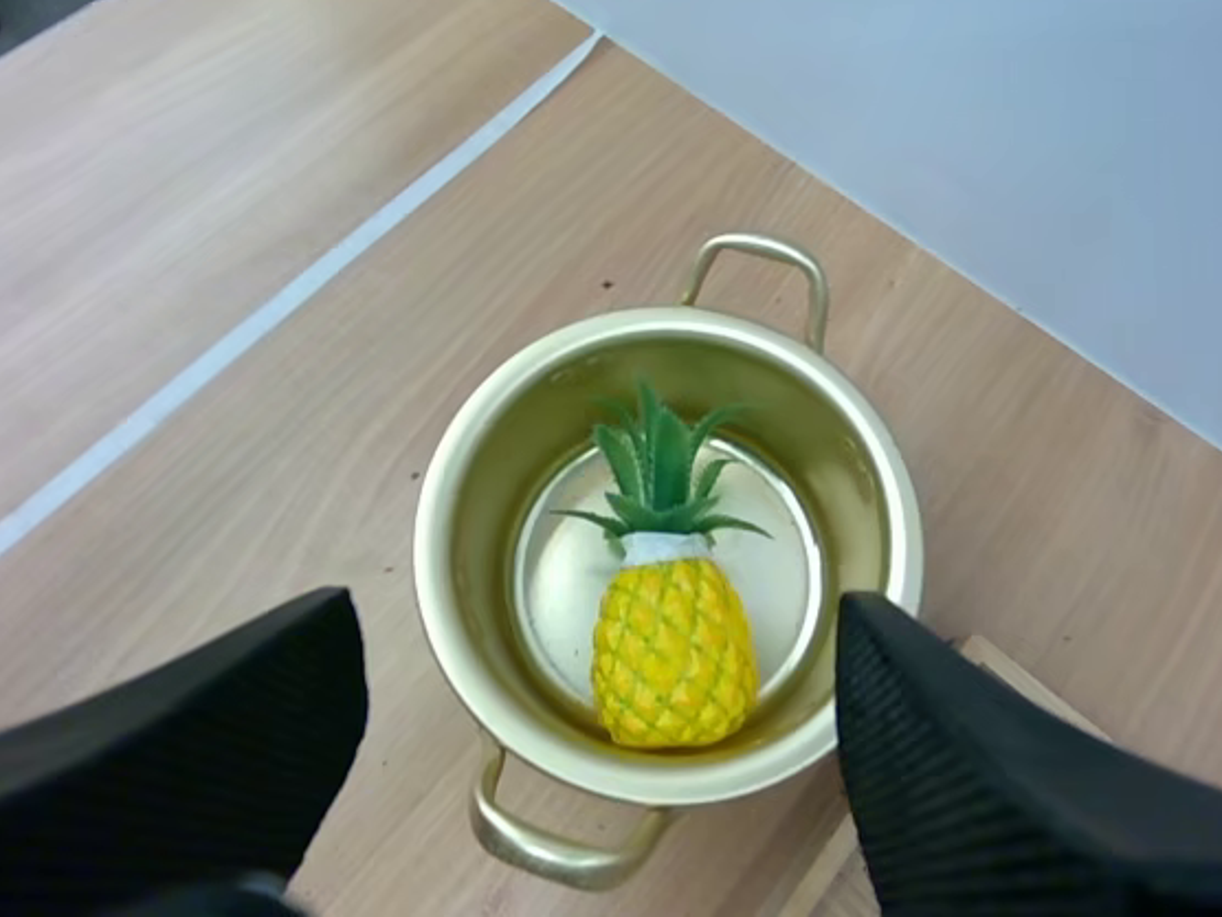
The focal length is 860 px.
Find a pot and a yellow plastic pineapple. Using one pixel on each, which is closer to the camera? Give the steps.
Pot: pixel (510, 577), depth: about 32.8 cm
Yellow plastic pineapple: pixel (673, 641), depth: about 27.6 cm
Depths: 27.6 < 32.8
Closer: yellow plastic pineapple
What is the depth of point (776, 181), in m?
0.428
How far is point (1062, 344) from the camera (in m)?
0.397
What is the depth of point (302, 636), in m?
0.099
